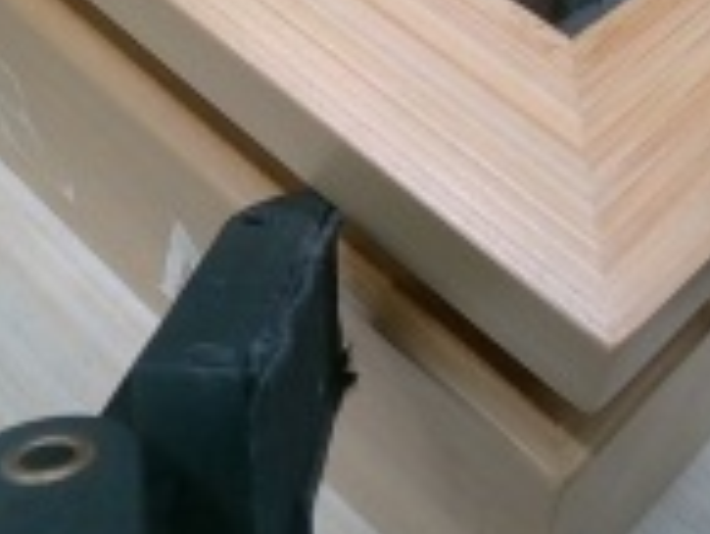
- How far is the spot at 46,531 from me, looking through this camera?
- 6.2 cm
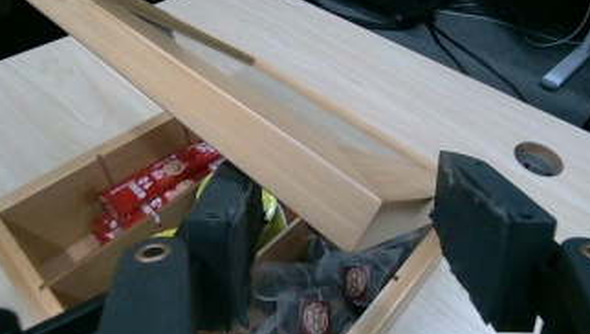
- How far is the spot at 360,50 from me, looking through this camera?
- 53.0 cm
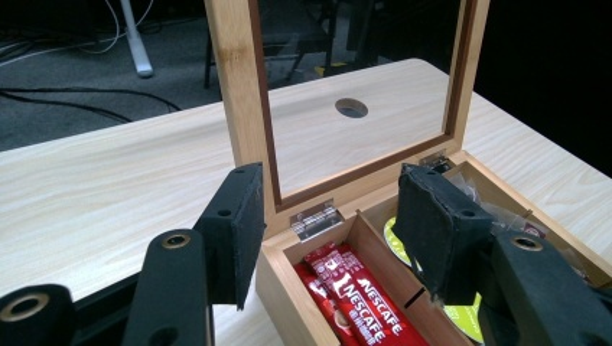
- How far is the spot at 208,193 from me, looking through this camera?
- 32.4 cm
